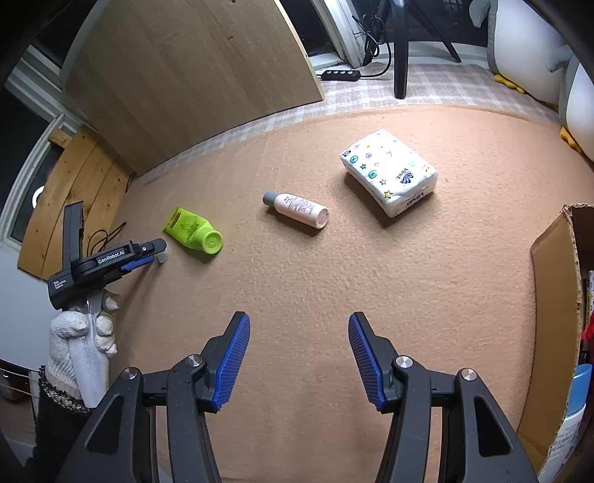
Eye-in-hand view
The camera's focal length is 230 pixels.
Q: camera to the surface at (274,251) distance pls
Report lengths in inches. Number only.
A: 8.5
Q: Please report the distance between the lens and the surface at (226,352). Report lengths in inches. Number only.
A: 3.2
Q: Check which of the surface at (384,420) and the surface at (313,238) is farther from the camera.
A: surface at (313,238)
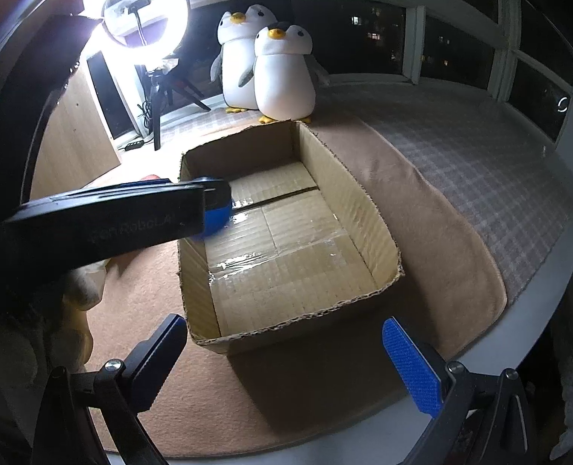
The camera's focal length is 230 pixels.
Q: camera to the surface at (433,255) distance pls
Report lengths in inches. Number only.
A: 8.9
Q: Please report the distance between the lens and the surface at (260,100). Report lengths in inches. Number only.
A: 15.4
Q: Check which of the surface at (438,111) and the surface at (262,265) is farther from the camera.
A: surface at (438,111)
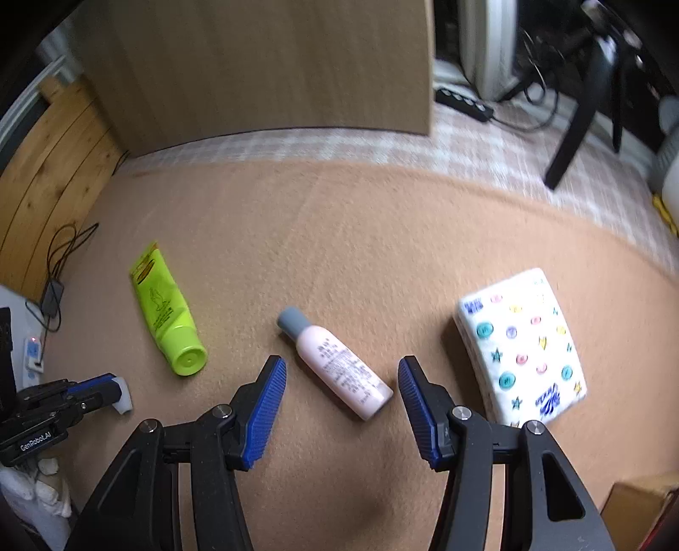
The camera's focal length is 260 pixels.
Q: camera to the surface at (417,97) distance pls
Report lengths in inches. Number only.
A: 6.3
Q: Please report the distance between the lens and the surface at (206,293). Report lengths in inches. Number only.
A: 7.0
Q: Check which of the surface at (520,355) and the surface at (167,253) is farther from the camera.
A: surface at (167,253)
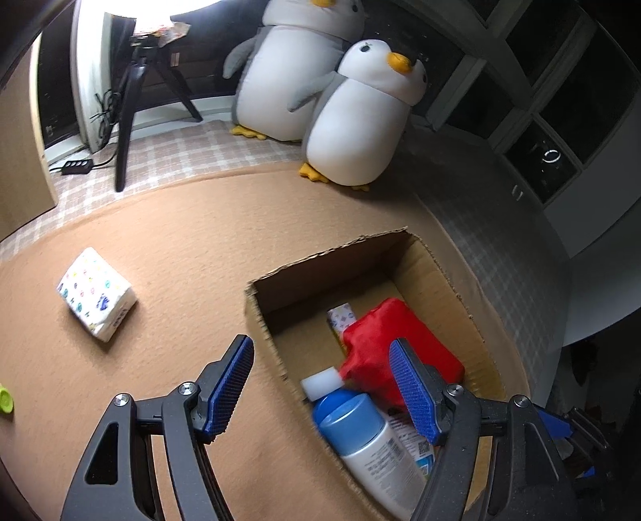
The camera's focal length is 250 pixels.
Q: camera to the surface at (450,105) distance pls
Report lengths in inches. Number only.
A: 22.3
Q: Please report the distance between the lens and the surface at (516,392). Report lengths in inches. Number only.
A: 10.2
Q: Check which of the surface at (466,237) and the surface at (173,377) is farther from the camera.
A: surface at (466,237)
